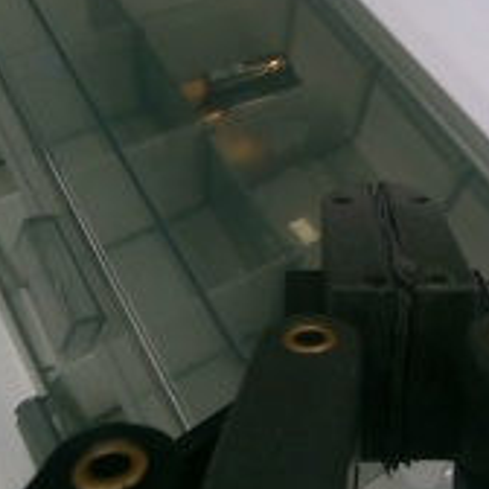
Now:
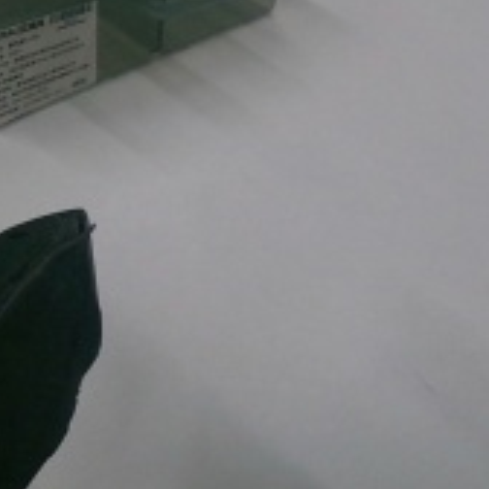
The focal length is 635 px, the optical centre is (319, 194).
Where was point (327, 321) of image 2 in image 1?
out of view
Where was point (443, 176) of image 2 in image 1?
out of view
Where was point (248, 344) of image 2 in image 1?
out of view
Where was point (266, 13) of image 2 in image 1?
out of view
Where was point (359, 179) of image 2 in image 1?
out of view
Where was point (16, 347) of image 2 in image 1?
on the gripper
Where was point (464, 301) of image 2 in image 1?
out of view
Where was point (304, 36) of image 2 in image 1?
out of view
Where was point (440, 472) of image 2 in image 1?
out of view
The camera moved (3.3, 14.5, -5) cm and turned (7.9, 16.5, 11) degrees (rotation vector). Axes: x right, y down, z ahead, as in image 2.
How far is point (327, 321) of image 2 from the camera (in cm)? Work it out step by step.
In image 1: out of view, so can't triangulate
Depth ≈ 15.9 cm
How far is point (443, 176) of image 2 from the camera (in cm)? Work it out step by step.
In image 1: out of view, so can't triangulate
Depth ≈ 21.2 cm
